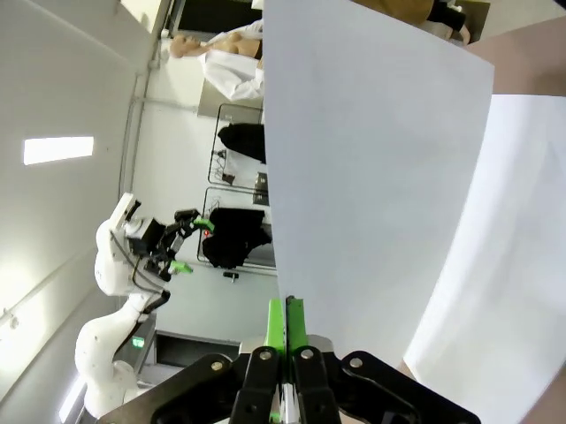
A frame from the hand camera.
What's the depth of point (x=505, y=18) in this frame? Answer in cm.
104
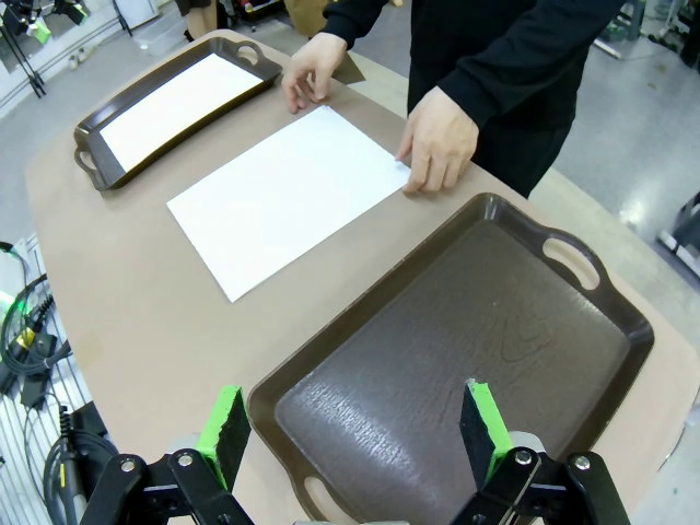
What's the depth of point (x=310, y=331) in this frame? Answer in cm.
43
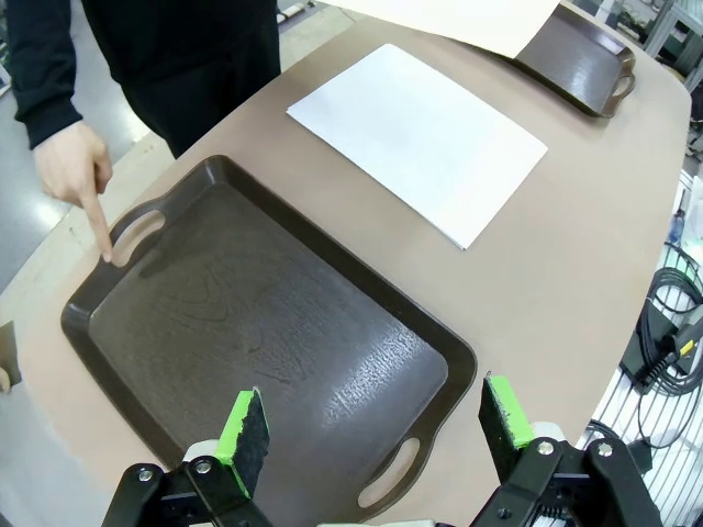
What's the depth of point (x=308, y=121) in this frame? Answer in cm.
50
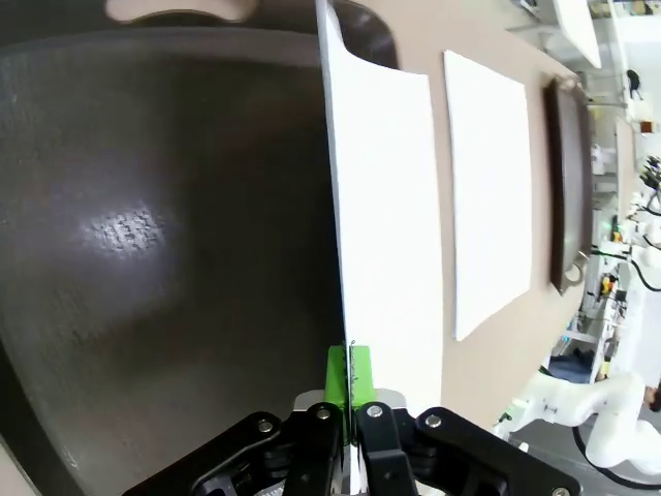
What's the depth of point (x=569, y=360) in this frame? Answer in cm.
231
